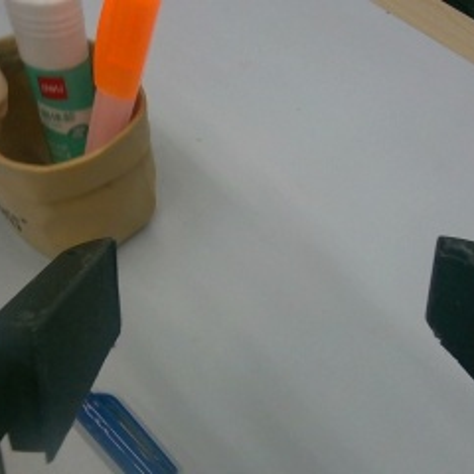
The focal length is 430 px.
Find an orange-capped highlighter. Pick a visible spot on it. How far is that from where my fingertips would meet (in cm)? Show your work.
Where the fingertips would meet: at (268, 269), depth ≈ 11.2 cm
Orange-capped highlighter: at (119, 24), depth ≈ 12.5 cm
Ahead = object depth - fingertip depth = 12.5 - 11.2 = 1.3 cm
Right of the fingertips ≈ -4.3 cm
Down from the fingertips ≈ -7.1 cm
Distance = √(ahead² + right² + down²) = √(1.3² + (-4.3)² + (-7.1)²) = 8.4 cm
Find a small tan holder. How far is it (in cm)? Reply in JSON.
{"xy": [81, 200], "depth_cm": 16.2}
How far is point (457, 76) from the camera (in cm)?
31.3
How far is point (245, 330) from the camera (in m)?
0.20
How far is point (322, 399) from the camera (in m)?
0.19
